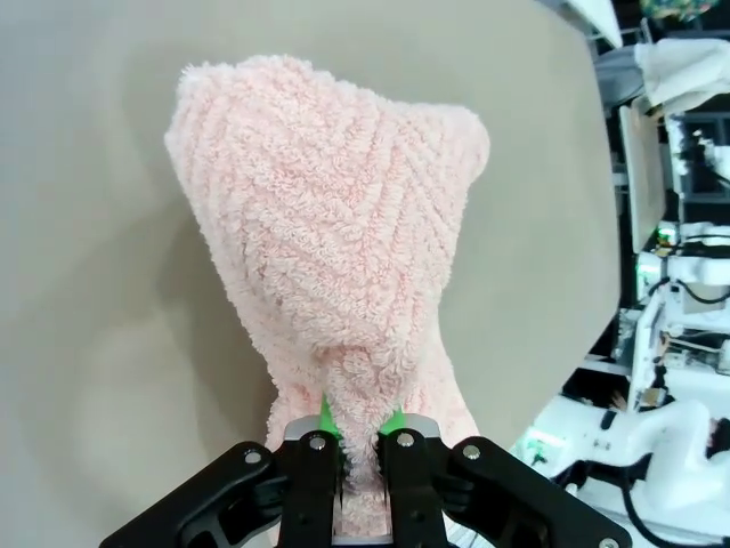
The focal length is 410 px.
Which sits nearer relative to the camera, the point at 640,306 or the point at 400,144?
the point at 400,144

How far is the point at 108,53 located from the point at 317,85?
0.439ft

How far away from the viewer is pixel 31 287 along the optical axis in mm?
147

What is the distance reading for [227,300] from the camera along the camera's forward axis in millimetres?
218

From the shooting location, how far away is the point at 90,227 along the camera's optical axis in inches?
6.52

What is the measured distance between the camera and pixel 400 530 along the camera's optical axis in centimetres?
7.7

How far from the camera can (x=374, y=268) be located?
4.66 inches

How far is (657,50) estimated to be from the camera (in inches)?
49.97

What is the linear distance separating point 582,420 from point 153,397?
79.8 centimetres

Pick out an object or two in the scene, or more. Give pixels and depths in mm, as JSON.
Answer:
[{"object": "towel", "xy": [330, 241], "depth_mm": 116}]

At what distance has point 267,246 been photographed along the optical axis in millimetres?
115

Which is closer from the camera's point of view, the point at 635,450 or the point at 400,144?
the point at 400,144

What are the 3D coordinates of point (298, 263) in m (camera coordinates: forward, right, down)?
(0.116, -0.019, -0.005)

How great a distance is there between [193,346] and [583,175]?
0.631 metres

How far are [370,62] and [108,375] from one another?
26.6cm

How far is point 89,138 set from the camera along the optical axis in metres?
0.160

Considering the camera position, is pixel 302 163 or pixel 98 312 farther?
pixel 98 312

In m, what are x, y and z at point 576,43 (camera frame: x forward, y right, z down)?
(0.611, 0.395, -0.439)
